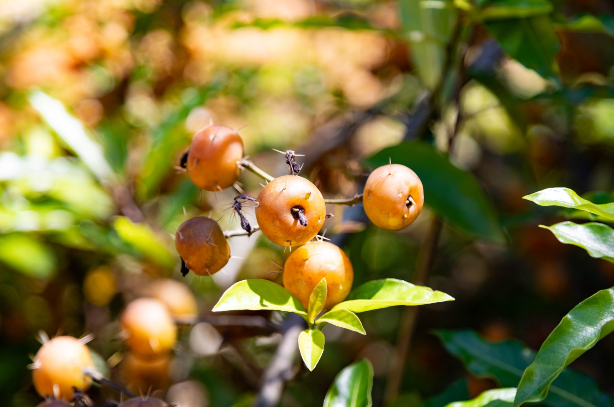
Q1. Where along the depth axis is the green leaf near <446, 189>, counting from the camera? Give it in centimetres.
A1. 30.8 cm

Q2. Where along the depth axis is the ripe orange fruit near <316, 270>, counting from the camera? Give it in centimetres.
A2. 22.8 cm

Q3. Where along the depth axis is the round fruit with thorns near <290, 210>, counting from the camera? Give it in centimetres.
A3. 21.6 cm

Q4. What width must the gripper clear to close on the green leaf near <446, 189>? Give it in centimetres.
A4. 2.2 cm

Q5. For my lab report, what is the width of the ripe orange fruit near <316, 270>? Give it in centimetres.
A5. 2.5 cm

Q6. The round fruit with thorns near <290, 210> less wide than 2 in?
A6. yes

